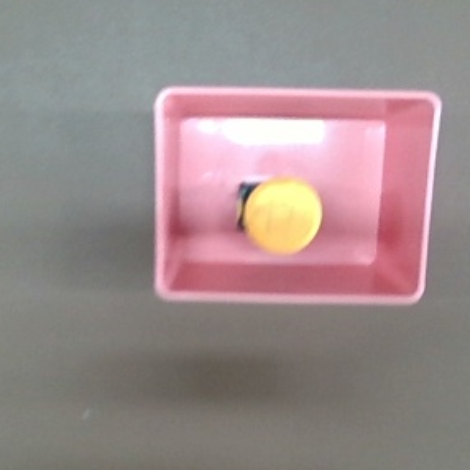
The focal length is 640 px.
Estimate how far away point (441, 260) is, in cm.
40.9
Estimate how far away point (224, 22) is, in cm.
37.5
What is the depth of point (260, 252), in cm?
40.7
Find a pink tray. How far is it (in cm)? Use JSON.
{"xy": [359, 147], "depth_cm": 39.1}
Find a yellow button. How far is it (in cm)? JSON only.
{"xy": [283, 206], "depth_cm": 31.9}
